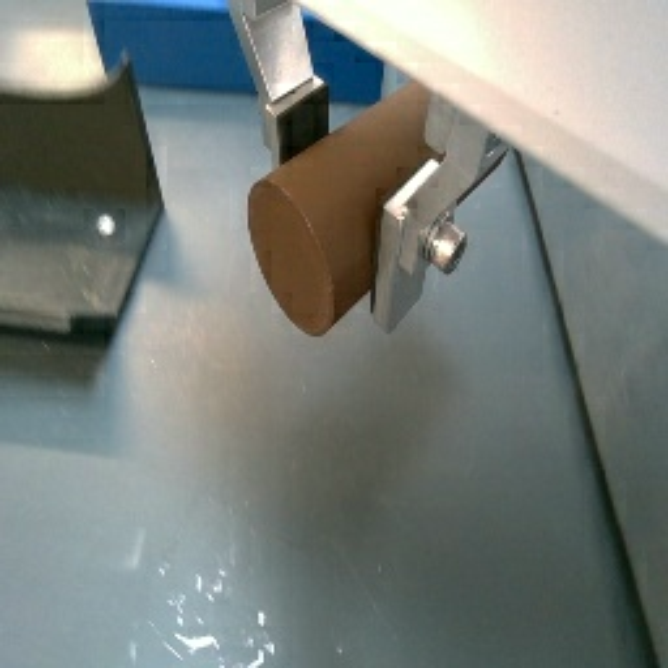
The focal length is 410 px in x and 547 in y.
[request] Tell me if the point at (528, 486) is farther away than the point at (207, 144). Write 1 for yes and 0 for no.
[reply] 0
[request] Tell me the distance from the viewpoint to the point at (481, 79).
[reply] Approximately 64 mm.
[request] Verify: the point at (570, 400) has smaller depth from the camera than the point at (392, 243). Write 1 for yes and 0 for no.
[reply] 0
